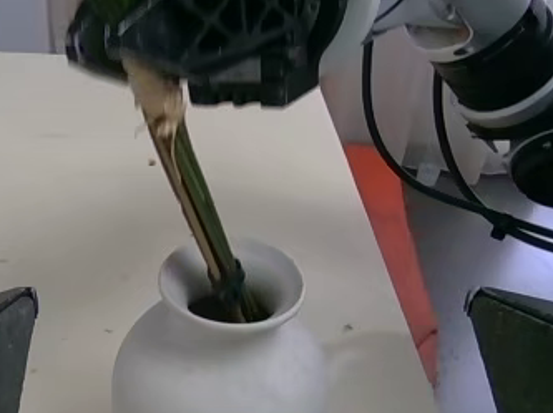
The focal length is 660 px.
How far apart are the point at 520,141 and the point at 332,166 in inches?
7.29

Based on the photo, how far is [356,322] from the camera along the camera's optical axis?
379 mm

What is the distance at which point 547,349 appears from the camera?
0.086 meters

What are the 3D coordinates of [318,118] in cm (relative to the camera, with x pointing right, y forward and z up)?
(3.6, 60.5, 7.8)

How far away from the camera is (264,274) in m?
0.215

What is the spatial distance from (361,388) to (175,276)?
0.544 ft

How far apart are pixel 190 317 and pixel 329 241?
0.269 m

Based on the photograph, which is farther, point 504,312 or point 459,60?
point 459,60

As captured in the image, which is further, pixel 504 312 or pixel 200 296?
pixel 200 296

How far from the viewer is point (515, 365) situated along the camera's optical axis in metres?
0.094

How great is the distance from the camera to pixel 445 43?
336 millimetres

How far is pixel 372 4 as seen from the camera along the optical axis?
23.4 centimetres

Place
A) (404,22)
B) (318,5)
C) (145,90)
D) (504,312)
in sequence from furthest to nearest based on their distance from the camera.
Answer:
(404,22) → (318,5) → (145,90) → (504,312)

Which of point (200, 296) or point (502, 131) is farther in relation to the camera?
point (502, 131)

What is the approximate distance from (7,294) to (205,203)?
0.099 metres

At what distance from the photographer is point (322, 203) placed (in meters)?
0.490

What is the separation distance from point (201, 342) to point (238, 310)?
2.2 cm

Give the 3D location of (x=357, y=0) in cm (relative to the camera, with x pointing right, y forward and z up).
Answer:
(2.6, 22.5, 6.7)

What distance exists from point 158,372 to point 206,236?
1.85 inches

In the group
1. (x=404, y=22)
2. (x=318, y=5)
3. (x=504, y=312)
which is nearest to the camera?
(x=504, y=312)

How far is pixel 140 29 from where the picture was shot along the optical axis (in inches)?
5.84

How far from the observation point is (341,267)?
16.64 inches

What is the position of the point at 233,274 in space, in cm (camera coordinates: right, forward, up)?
(-1.4, 20.7, -2.2)
